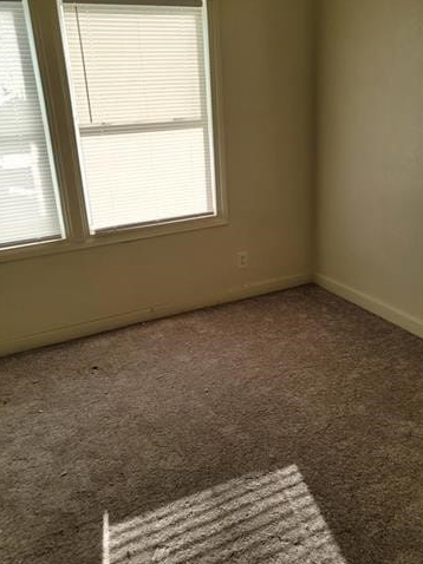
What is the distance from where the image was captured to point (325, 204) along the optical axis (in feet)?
10.6

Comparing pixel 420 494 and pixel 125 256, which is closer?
pixel 420 494

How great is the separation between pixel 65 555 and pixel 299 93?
2.94 m

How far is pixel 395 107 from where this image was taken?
96.4 inches

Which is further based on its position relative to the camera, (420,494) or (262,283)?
(262,283)

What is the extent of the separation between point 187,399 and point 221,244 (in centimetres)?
126

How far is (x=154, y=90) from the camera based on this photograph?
261 centimetres

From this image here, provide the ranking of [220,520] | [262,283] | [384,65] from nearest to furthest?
[220,520]
[384,65]
[262,283]

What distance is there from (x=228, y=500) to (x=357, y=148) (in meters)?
2.24

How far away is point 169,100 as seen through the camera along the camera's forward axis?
2672 millimetres

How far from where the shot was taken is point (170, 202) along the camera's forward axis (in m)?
2.88

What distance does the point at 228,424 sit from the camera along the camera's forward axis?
2.02 meters

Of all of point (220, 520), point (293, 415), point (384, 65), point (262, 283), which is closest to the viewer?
point (220, 520)

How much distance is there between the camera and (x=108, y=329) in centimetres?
294

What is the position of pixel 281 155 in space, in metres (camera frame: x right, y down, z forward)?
(0.51, -0.93, 3.09)

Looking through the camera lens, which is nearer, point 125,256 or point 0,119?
point 0,119

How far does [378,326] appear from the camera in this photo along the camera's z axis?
2773 mm

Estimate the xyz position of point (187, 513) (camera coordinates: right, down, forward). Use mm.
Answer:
(-87, 833, 1590)

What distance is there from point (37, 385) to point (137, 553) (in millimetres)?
1232

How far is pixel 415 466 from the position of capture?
172 centimetres

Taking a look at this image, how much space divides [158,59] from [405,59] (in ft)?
4.67

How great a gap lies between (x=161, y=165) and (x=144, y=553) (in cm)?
212

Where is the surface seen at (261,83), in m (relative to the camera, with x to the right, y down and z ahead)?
(0.34, -1.36, 2.86)
